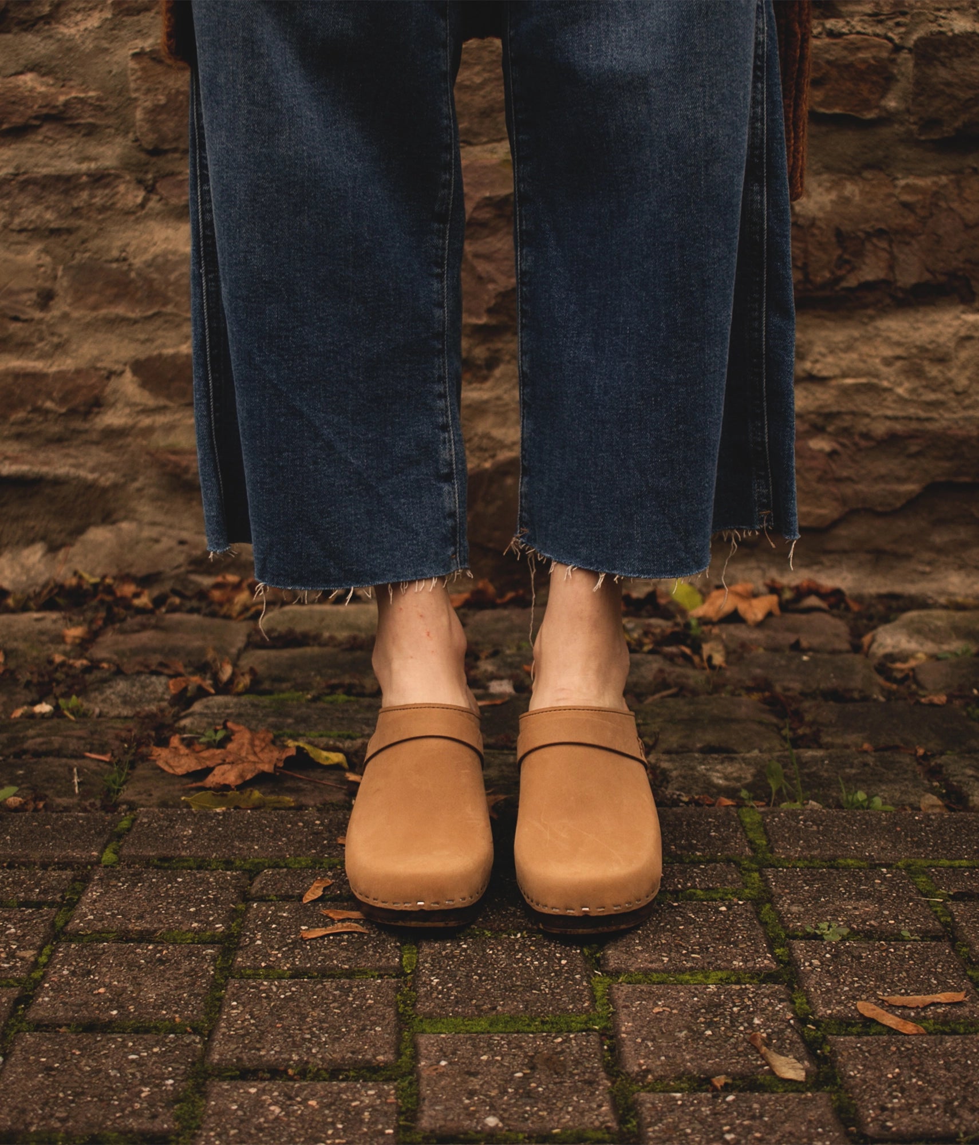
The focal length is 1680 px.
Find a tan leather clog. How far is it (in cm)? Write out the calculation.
Pixel: (584, 821)
Opposite edges: (575, 709), (595, 931)
Span in the image = sqrt((595 - 575)**2 + (931 - 709)**2) = 223 px
Physical span ~ 16.0 cm
Depth = focal length * physical span / span in the image = 1680 * 16.0 / 223 = 120.5 cm
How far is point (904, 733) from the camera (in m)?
1.537
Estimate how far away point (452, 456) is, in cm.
126.9
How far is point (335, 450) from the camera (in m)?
1.235
